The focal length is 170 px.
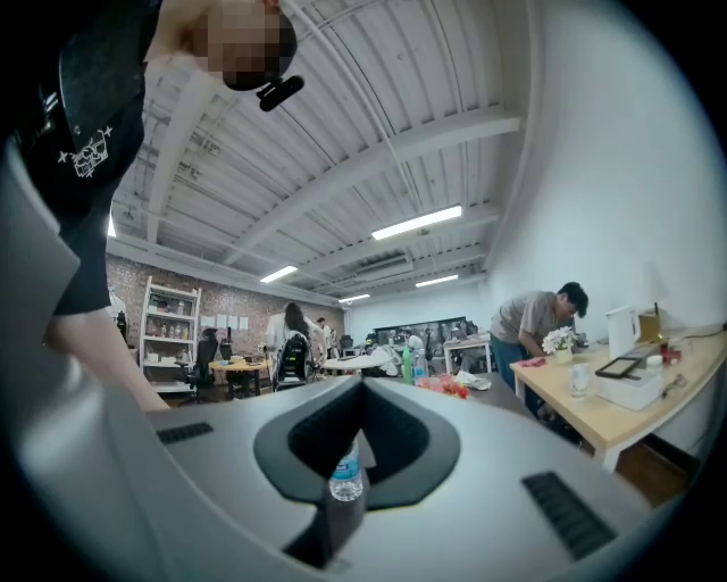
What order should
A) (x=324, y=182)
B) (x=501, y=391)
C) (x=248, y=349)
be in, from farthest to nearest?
1. (x=248, y=349)
2. (x=324, y=182)
3. (x=501, y=391)

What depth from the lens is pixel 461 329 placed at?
3.539 m

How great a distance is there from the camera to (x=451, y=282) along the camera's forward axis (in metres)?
4.749

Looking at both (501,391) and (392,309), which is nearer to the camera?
(501,391)

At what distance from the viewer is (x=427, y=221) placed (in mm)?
2082

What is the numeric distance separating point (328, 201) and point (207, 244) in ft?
9.607

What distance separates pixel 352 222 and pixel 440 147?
188.1cm

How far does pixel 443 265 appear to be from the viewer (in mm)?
4432

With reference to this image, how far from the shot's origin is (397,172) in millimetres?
1985

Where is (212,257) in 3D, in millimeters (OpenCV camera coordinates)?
(-3659, -795, 3326)

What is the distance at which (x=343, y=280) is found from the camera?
16.359 ft

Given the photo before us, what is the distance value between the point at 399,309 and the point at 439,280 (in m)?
1.617

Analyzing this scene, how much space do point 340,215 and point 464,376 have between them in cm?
275.9

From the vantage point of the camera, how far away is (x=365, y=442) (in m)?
0.425

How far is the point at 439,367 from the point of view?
4242 millimetres

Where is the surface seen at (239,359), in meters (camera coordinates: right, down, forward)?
(-1.941, 1.079, 2.213)

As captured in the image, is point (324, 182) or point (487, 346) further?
point (487, 346)

